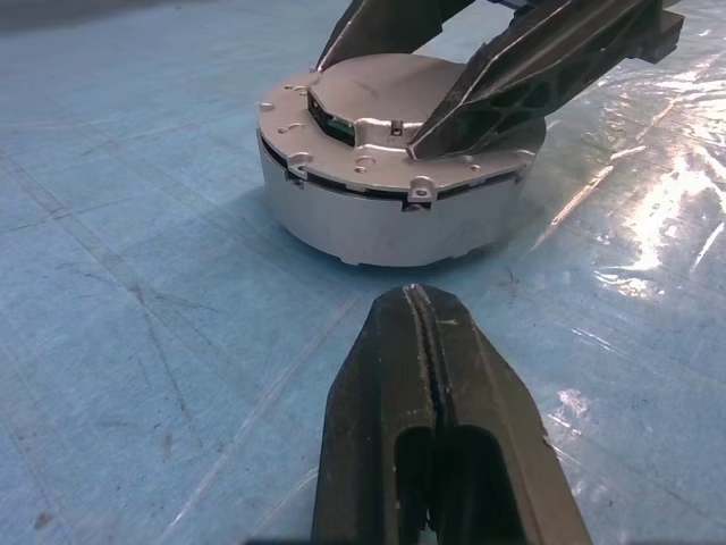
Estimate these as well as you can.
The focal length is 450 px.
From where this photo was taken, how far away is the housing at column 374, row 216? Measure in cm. About 12.4 centimetres
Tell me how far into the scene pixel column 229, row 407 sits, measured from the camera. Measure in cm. About 10.6 centimetres
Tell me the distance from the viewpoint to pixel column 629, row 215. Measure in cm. About 17.4 centimetres
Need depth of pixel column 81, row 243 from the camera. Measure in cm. About 15.4 centimetres
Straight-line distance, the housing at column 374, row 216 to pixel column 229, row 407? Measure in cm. About 6.2 centimetres
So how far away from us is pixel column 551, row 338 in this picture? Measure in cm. About 12.5 centimetres
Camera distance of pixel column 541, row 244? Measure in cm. About 15.8 centimetres
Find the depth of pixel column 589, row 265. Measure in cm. About 15.0 centimetres
